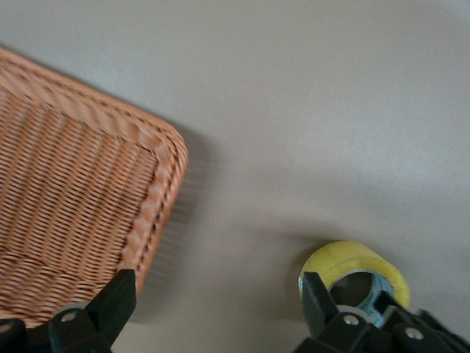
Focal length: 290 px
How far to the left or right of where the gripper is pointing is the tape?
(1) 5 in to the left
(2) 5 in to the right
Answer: (2)
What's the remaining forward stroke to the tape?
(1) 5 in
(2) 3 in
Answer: (1)
